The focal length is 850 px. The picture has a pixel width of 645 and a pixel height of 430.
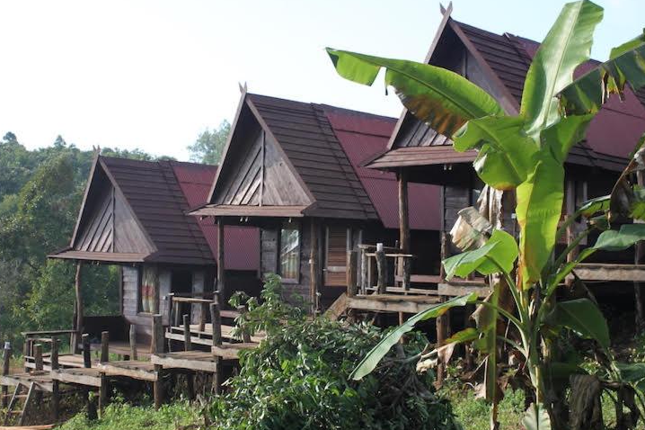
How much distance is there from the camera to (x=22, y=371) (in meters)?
23.9

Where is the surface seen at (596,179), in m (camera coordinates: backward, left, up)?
(-17.09, -5.52, 0.71)

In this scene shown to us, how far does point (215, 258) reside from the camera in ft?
81.8

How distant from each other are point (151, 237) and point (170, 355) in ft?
24.6

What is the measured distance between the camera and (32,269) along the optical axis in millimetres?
32701

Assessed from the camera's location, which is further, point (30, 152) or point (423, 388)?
point (30, 152)

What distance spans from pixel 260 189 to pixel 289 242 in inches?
86.2

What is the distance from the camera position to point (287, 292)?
2208cm

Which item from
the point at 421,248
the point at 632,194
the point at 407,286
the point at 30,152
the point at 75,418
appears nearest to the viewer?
the point at 632,194

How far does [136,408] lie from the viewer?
17.3m

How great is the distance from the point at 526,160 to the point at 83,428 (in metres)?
12.6

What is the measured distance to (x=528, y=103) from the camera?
25.9ft

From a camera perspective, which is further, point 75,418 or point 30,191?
point 30,191

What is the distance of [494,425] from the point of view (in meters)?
7.85

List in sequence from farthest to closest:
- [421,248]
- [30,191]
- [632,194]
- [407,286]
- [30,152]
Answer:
[30,152] → [30,191] → [421,248] → [407,286] → [632,194]

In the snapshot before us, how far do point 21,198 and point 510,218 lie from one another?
2237cm

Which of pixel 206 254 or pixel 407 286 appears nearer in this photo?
pixel 407 286

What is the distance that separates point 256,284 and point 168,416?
8.53 metres

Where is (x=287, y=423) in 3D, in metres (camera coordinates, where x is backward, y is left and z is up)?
(-7.93, 0.33, -1.95)

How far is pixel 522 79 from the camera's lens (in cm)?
1610

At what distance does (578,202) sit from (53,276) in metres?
20.3

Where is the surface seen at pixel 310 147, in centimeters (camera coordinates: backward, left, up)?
(-2079, 30, 166)

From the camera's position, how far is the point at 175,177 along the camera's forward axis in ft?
89.3
